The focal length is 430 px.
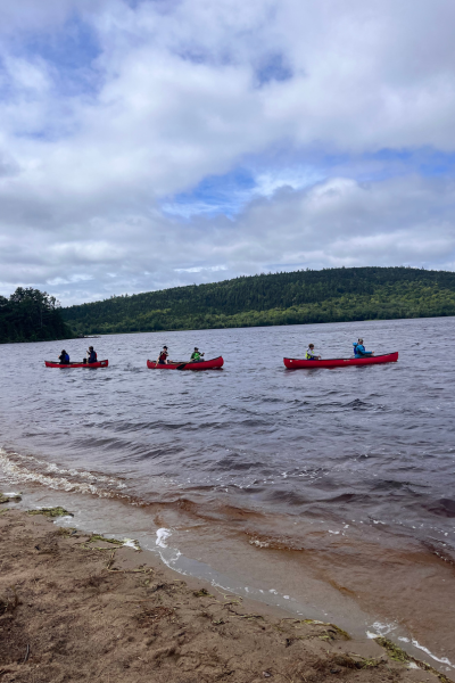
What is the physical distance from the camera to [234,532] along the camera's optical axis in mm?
6824

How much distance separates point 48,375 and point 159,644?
3817 cm

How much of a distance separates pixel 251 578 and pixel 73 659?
2471 millimetres

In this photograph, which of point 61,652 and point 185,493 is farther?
point 185,493

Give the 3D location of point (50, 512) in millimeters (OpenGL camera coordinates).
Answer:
(-3068, -2969, -7434)

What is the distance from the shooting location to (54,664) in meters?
3.38

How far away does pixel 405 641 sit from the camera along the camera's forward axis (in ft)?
13.6

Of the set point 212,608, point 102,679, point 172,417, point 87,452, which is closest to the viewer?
point 102,679

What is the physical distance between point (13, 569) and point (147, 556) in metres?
1.66

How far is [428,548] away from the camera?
20.3 ft

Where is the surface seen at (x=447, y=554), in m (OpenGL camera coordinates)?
(3.05, -2.95, -5.94)

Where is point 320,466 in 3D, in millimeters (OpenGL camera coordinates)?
(2182, -2931, -10086)

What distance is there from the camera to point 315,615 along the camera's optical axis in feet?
14.9

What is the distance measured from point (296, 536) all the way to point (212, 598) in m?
2.34

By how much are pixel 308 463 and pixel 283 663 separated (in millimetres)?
6954

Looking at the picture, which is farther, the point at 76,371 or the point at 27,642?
the point at 76,371

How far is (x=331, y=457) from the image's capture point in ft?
35.3

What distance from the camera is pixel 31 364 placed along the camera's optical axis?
52.1 meters

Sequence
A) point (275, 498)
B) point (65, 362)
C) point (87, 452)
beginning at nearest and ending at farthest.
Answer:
point (275, 498), point (87, 452), point (65, 362)

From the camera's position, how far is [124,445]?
12867 millimetres

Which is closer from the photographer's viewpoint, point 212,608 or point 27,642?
point 27,642

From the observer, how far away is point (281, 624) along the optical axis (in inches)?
166

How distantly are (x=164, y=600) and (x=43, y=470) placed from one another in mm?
7048
